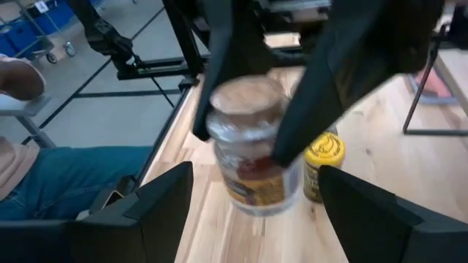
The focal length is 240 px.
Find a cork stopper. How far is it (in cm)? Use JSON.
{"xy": [246, 99], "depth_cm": 9.5}
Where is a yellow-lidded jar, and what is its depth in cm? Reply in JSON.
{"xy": [324, 153], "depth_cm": 28.2}
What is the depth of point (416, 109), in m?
0.429
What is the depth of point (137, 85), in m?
2.246
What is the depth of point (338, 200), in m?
0.090
